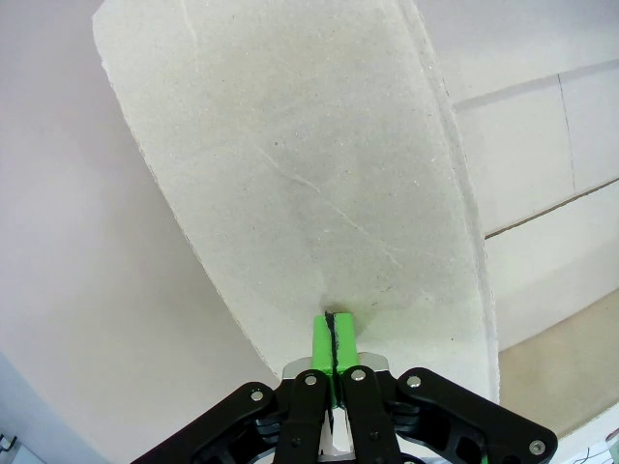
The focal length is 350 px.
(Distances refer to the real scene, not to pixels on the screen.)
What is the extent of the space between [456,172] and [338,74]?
0.166 ft

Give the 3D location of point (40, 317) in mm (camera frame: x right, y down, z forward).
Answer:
(-255, 77, 258)

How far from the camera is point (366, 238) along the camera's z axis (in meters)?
0.12

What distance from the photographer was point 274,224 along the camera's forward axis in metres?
0.13

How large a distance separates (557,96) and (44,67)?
349 millimetres

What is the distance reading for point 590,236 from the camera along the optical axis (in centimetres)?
22.4

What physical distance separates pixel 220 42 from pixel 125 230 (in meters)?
0.17

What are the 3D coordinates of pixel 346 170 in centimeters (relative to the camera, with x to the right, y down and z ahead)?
(1.3, -2.2, 11.5)

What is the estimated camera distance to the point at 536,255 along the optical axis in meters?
0.23

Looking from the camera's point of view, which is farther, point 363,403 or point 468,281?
point 468,281

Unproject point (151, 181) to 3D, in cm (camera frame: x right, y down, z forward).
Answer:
(-10.0, -3.5, 20.7)

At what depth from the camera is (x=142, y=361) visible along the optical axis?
0.899ft

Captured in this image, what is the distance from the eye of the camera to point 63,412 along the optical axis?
1.066 feet

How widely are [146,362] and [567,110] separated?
15.34 inches

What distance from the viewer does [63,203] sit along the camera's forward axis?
0.695 feet

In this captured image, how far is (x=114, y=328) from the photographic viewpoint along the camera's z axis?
10.19 inches

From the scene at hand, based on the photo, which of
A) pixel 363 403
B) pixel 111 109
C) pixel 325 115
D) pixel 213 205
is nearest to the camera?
pixel 363 403

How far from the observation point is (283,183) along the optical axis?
0.12 metres

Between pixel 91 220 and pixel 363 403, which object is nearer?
pixel 363 403

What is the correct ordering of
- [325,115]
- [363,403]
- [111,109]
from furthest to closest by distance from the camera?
1. [111,109]
2. [325,115]
3. [363,403]

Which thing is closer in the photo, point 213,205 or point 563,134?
point 213,205

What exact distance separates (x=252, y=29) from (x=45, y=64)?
18.3 centimetres

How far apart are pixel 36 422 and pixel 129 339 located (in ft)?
1.06
